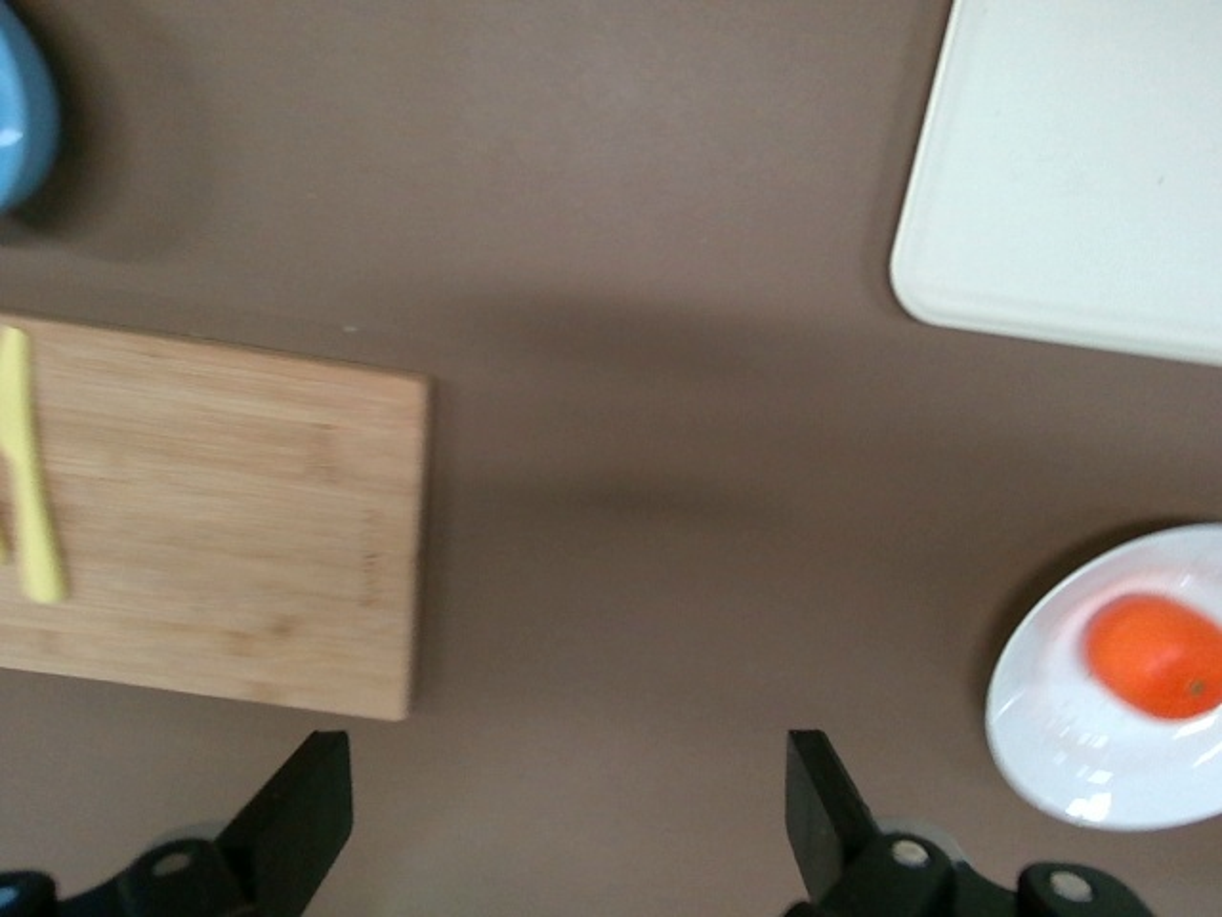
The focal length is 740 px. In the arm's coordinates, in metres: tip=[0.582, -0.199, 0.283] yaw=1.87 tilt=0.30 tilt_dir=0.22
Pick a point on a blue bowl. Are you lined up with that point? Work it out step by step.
Blue bowl: pixel (35, 86)
Going straight down, the gripper lands at: (609, 388)
Error right in the picture ~ -0.263 m
Error up in the picture ~ 0.161 m
Picture right, in the arm's axes = (cos(yaw), sin(yaw)) = (cos(1.87), sin(1.87)) = (-0.295, 0.956)
Picture up, in the arm's axes = (-sin(yaw), cos(yaw)) = (-0.956, -0.295)
Move = error right * picture right + error up * picture up = -0.263 * (-0.295, 0.956) + 0.161 * (-0.956, -0.295) = (-0.076, -0.299) m
Goal = tip + move = (0.582, -0.199) + (-0.076, -0.299) = (0.506, -0.498) m
Length of the move = sqrt((-0.076)**2 + (-0.299)**2) = 0.309 m
Lined up (within 0.02 m)? 0.309 >= 0.02, so no
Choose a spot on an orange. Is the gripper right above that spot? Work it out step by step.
Orange: pixel (1152, 648)
Going straight down, the gripper lands at: (609, 388)
Error right in the picture ~ 0.316 m
Error up in the picture ~ -0.148 m
Picture right, in the arm's axes = (cos(yaw), sin(yaw)) = (cos(1.87), sin(1.87)) = (-0.295, 0.956)
Picture up, in the arm's axes = (-sin(yaw), cos(yaw)) = (-0.956, -0.295)
Move = error right * picture right + error up * picture up = 0.316 * (-0.295, 0.956) + (-0.148) * (-0.956, -0.295) = (0.048, 0.346) m
Goal = tip + move = (0.582, -0.199) + (0.048, 0.346) = (0.630, 0.147) m
Length of the move = sqrt(0.048**2 + 0.346**2) = 0.349 m
Lined up (within 0.02 m)? 0.349 >= 0.02, so no
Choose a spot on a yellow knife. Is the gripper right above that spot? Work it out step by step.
Yellow knife: pixel (41, 558)
Going straight down, the gripper lands at: (609, 388)
Error right in the picture ~ -0.351 m
Error up in the picture ~ -0.095 m
Picture right, in the arm's axes = (cos(yaw), sin(yaw)) = (cos(1.87), sin(1.87)) = (-0.295, 0.956)
Picture up, in the arm's axes = (-sin(yaw), cos(yaw)) = (-0.956, -0.295)
Move = error right * picture right + error up * picture up = -0.351 * (-0.295, 0.956) + (-0.095) * (-0.956, -0.295) = (0.194, -0.308) m
Goal = tip + move = (0.582, -0.199) + (0.194, -0.308) = (0.776, -0.507) m
Length of the move = sqrt(0.194**2 + (-0.308)**2) = 0.364 m
Lined up (within 0.02 m)? 0.364 >= 0.02, so no
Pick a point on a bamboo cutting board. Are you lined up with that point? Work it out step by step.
Bamboo cutting board: pixel (235, 488)
Going straight down, the gripper lands at: (609, 388)
Error right in the picture ~ -0.223 m
Error up in the picture ~ -0.052 m
Picture right, in the arm's axes = (cos(yaw), sin(yaw)) = (cos(1.87), sin(1.87)) = (-0.295, 0.956)
Picture up, in the arm's axes = (-sin(yaw), cos(yaw)) = (-0.956, -0.295)
Move = error right * picture right + error up * picture up = -0.223 * (-0.295, 0.956) + (-0.052) * (-0.956, -0.295) = (0.115, -0.198) m
Goal = tip + move = (0.582, -0.199) + (0.115, -0.198) = (0.697, -0.397) m
Length of the move = sqrt(0.115**2 + (-0.198)**2) = 0.229 m
Lined up (within 0.02 m)? 0.229 >= 0.02, so no
